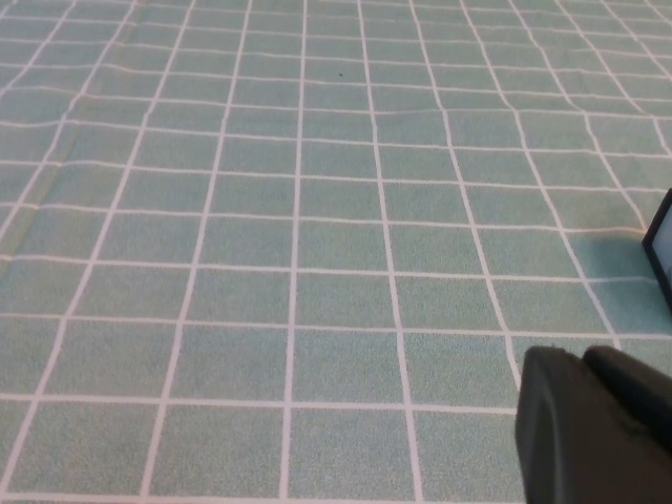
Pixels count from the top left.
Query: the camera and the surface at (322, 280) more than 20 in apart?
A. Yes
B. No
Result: B.
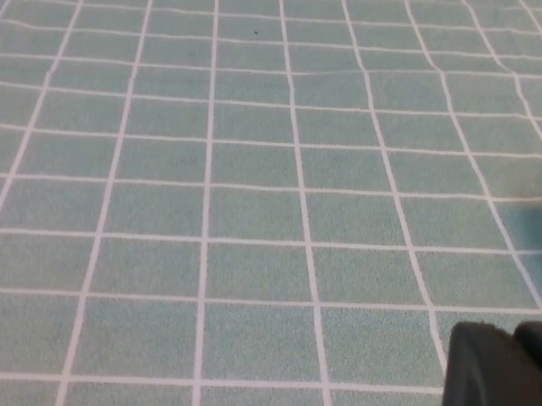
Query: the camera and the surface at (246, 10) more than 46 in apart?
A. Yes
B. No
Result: B.
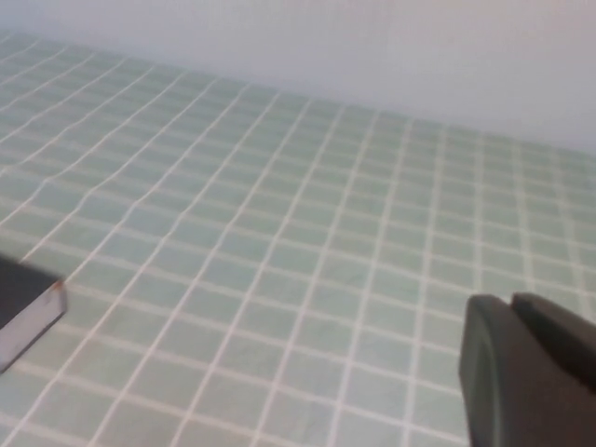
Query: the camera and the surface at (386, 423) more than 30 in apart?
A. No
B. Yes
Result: A.
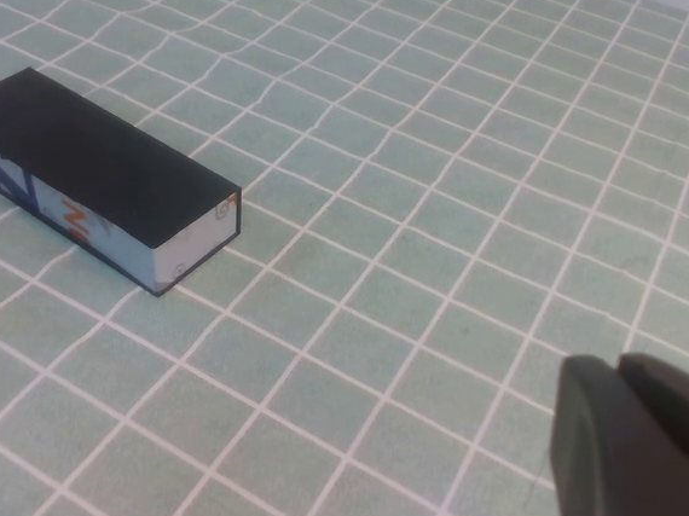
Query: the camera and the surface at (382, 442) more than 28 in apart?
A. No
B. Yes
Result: A.
